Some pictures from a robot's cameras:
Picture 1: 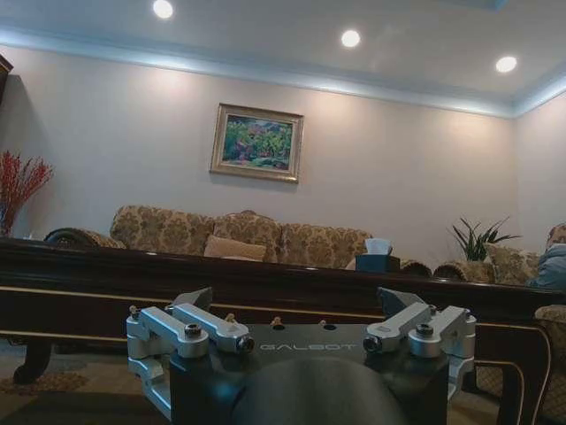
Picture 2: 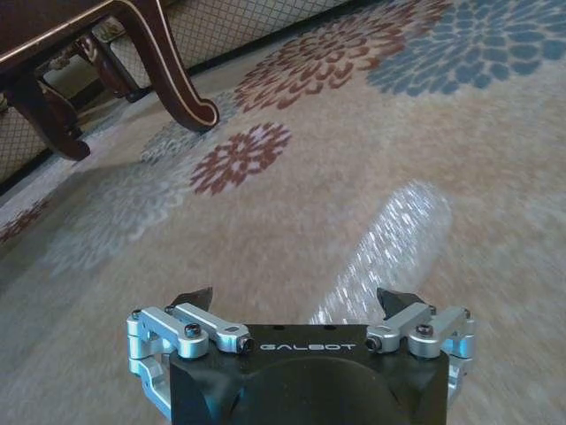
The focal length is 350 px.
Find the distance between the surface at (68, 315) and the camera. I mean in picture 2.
The depth of the surface at (68, 315) is 50cm.
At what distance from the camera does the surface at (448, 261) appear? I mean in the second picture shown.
The surface at (448, 261) sits 31cm from the camera.
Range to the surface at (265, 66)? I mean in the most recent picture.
Measured from the camera, the surface at (265, 66) is 101cm away.
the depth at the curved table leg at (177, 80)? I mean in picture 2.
The depth of the curved table leg at (177, 80) is 77cm.
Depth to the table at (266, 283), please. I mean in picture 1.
The table at (266, 283) sits 81cm from the camera.
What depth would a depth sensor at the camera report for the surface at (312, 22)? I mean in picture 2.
Seen from the camera, the surface at (312, 22) lies at a depth of 115cm.
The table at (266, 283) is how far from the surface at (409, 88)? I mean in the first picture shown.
The actual distance between the surface at (409, 88) and the table at (266, 283) is close to 330cm.
